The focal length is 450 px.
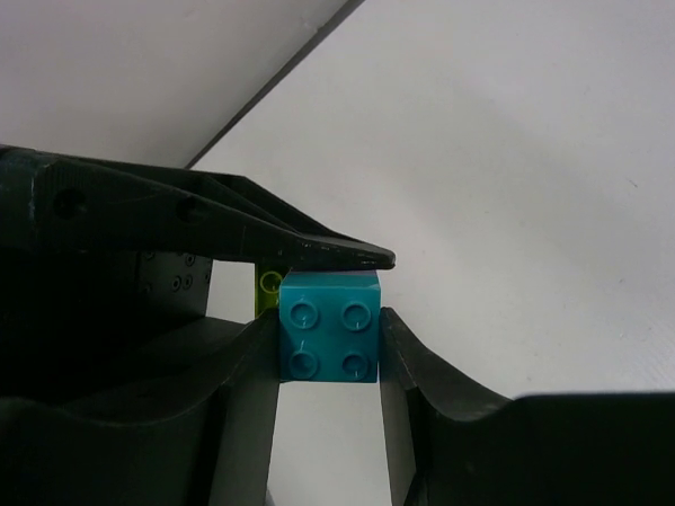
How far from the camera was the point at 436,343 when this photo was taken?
38.8 centimetres

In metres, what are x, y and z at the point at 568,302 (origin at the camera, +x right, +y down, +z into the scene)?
(0.183, 0.039, 0.346)

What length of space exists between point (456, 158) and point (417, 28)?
181mm

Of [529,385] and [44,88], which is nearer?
[529,385]

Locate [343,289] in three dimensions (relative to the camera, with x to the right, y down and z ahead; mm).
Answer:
(2, 11, 136)

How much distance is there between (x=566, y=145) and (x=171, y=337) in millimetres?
360

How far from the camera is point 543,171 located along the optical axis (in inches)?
15.23

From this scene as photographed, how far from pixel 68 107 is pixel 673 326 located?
0.688 m

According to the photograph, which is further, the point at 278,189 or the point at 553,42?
the point at 278,189

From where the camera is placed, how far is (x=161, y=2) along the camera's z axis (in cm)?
53.9

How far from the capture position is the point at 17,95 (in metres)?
0.540

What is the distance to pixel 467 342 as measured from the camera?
0.376 meters

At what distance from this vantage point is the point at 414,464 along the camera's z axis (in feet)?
0.224

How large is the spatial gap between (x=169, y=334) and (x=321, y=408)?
27.8cm

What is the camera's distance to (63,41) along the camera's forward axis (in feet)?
1.707

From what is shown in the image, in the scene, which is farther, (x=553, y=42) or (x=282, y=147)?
(x=282, y=147)

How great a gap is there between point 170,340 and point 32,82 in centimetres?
53.0

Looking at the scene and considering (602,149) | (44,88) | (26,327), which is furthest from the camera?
(44,88)

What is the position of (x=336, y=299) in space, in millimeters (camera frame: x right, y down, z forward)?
(0, 14, 136)

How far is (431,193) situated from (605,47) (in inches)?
7.84

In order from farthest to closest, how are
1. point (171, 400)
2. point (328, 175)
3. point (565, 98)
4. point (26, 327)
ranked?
point (328, 175), point (565, 98), point (26, 327), point (171, 400)

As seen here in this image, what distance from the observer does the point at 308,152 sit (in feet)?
1.749

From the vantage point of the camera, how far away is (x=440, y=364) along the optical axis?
0.093 metres
